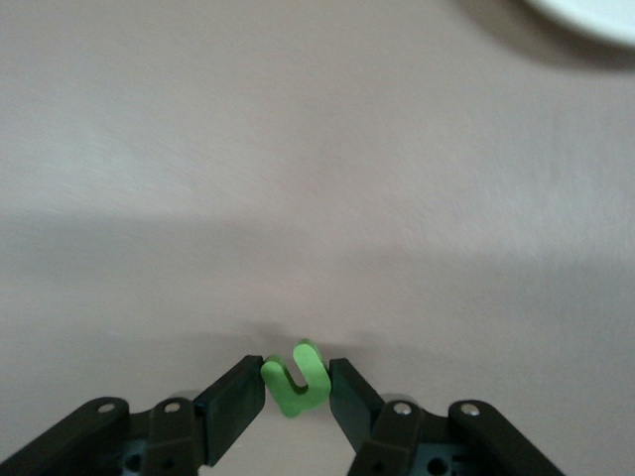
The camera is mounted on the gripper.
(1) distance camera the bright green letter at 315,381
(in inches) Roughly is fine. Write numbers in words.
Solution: Six inches
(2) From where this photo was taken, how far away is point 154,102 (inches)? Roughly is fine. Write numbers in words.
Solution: Seven inches
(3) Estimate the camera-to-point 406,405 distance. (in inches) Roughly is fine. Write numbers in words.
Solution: Five inches
